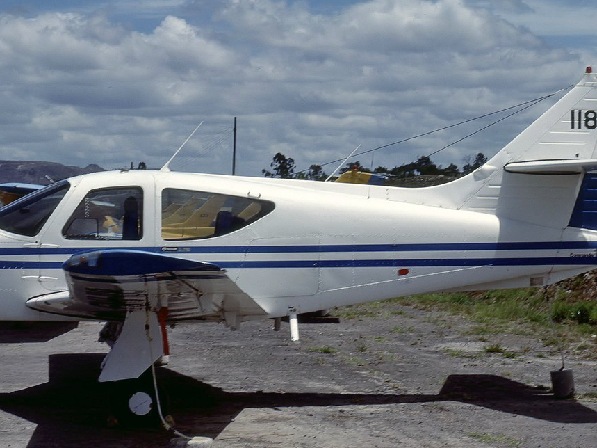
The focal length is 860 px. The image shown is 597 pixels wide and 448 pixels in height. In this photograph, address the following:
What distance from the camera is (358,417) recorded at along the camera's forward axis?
8.12 meters

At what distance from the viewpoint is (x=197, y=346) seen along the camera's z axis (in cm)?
1227

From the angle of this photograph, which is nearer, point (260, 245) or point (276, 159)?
point (260, 245)

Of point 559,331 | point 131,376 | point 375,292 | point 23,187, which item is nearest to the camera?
point 131,376

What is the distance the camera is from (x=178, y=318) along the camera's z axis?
27.3 ft

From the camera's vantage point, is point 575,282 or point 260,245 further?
point 575,282

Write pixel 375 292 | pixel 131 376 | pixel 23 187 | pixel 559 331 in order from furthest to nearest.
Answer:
pixel 23 187
pixel 559 331
pixel 375 292
pixel 131 376

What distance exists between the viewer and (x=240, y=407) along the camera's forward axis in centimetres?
854

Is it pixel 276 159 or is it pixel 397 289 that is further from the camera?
pixel 276 159

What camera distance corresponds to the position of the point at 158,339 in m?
7.58

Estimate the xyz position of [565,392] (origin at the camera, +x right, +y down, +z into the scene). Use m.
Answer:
(2.72, 1.72, 8.92)

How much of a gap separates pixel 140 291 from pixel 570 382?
15.3 ft

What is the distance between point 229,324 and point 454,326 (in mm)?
6401

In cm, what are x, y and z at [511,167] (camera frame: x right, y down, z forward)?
(223, -59, 923)

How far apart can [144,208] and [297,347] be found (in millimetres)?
4564

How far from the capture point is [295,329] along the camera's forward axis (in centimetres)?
825

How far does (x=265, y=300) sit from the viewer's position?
855cm

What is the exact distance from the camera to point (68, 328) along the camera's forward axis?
45.4 feet

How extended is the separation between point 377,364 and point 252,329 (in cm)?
362

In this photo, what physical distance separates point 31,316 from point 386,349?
5376 mm

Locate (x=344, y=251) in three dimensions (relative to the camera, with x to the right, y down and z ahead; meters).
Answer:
(0.46, 0.28, 8.68)

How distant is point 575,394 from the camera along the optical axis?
30.2 feet

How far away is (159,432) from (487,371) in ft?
15.2
